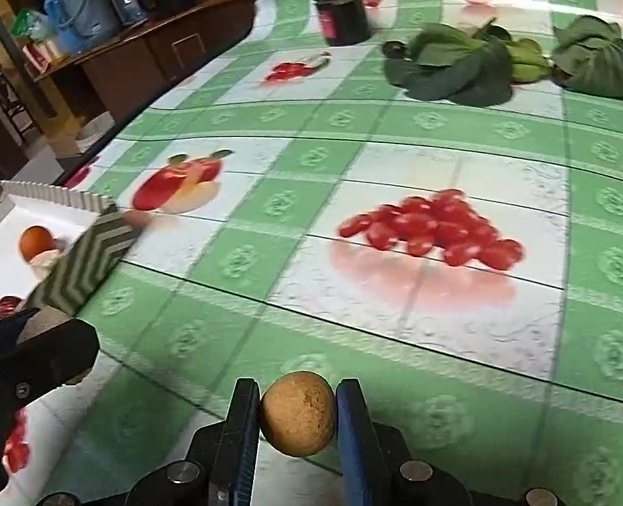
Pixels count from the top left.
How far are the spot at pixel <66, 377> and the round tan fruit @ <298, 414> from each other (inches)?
Roughly 3.3 inches in a straight line.

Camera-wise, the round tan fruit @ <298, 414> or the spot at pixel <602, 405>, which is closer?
Should be the round tan fruit @ <298, 414>.

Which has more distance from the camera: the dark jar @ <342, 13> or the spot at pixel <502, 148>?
The dark jar @ <342, 13>, I'd say.

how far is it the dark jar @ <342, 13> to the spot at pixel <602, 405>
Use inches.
The distance is about 17.4 inches.

